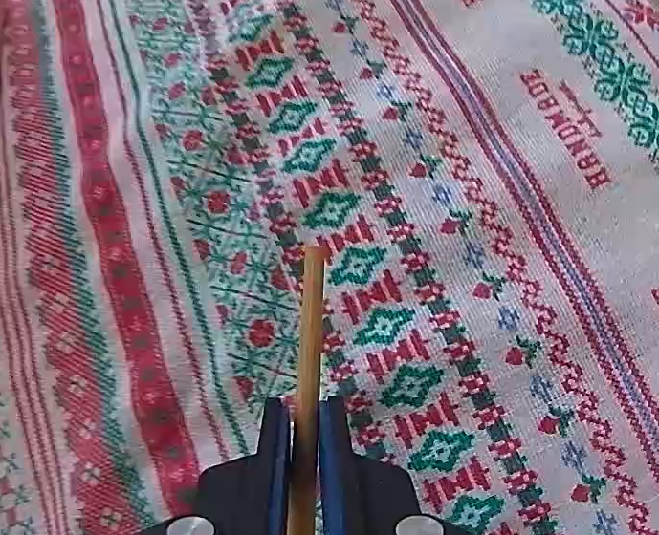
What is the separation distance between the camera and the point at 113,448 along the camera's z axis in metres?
0.16

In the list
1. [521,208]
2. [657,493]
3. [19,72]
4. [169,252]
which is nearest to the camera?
[657,493]

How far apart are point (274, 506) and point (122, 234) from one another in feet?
0.40

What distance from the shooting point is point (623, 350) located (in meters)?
0.14

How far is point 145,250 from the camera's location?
17.8 centimetres

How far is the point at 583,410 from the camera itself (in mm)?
135

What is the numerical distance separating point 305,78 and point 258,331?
0.08 m

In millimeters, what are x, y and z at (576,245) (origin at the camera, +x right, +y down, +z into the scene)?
(65, -6, 147)

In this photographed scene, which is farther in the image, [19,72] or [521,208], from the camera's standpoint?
[19,72]

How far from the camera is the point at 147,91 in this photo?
0.20 metres

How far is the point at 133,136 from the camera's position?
0.623ft

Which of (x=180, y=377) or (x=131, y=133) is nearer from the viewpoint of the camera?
(x=180, y=377)

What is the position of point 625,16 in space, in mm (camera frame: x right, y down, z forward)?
(95, -80, 160)

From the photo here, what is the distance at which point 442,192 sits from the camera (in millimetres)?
160

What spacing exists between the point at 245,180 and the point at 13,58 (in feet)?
0.47

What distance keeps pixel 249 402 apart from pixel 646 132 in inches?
5.33

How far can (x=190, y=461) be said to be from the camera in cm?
15.6

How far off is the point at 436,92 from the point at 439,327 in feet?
0.23

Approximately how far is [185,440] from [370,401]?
0.176 feet

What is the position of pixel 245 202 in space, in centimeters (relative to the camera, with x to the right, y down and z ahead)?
(-2.5, -2.0, 17.5)

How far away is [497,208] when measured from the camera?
0.15m

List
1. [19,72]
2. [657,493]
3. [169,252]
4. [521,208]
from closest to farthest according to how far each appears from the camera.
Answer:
[657,493] → [521,208] → [169,252] → [19,72]

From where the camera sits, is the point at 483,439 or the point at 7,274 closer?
the point at 483,439
